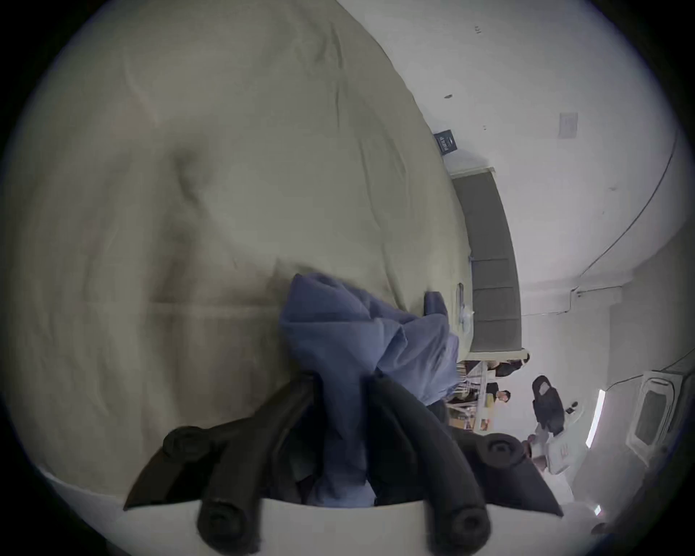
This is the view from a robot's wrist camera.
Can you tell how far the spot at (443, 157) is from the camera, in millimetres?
It's roughly 1110 millimetres from the lens.
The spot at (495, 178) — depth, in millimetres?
The spot at (495, 178) sits about 1166 millimetres away.
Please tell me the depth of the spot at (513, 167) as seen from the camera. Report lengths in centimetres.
It's about 101.0 centimetres away.
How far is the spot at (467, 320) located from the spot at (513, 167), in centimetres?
Around 119.6 centimetres.
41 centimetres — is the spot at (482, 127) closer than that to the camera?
No
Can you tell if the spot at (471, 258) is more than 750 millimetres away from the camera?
Yes
